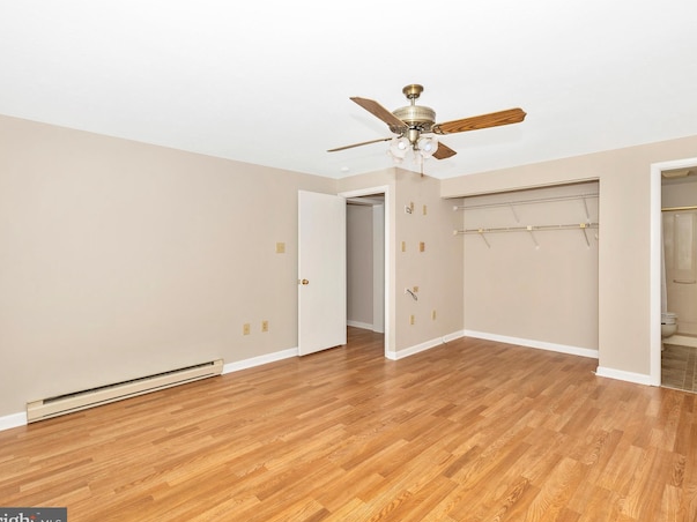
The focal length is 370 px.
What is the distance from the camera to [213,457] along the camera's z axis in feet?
7.97

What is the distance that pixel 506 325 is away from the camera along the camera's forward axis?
5.43m

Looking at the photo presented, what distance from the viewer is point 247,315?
170 inches

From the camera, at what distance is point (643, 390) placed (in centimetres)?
357

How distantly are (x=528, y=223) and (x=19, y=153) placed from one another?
559cm

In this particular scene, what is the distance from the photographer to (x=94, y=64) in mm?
2074

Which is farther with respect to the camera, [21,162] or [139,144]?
[139,144]

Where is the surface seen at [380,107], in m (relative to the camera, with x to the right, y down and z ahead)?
(0.17, -0.81, 1.98)

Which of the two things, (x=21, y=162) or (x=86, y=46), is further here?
(x=21, y=162)

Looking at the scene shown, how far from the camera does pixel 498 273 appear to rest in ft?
18.1

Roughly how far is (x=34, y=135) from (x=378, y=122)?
8.93 feet

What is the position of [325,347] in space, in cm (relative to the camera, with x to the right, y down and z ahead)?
(-31, 115, 501)

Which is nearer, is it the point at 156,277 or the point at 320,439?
the point at 320,439

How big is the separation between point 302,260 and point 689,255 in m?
5.47

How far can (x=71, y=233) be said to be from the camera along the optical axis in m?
3.13

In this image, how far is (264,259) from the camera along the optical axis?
4460 millimetres

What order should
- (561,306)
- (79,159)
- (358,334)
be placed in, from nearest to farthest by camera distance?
(79,159) < (561,306) < (358,334)

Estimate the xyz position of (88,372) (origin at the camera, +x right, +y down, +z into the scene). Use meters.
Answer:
(-2.25, 0.96, 3.23)

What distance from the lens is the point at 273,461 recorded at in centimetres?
239

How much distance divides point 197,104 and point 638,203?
13.6ft

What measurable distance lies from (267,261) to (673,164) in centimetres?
425

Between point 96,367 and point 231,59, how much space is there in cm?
285

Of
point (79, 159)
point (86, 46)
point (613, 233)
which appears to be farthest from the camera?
point (613, 233)
